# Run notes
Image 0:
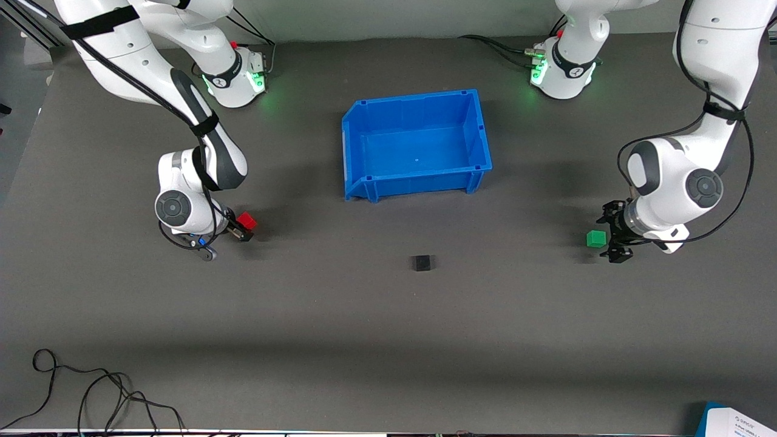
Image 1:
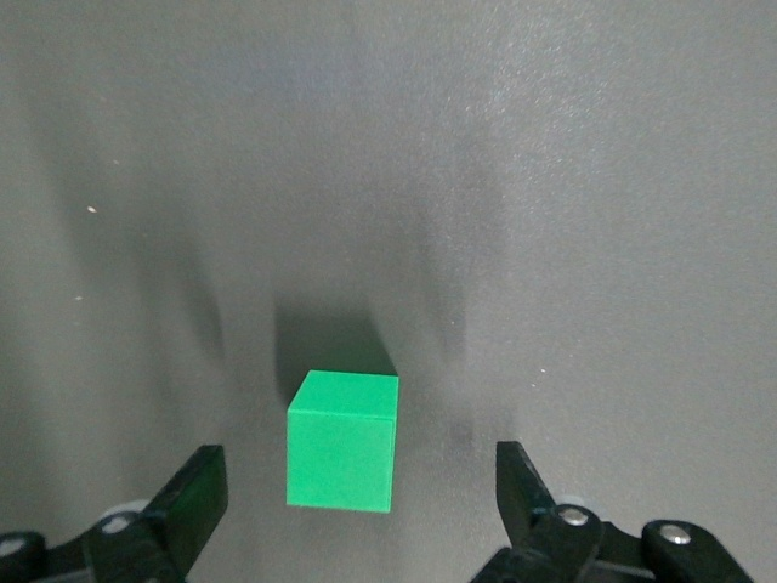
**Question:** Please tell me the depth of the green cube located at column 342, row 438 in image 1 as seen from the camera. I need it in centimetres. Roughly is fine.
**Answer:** 15

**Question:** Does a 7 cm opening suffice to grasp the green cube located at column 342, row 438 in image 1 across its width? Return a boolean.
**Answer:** True

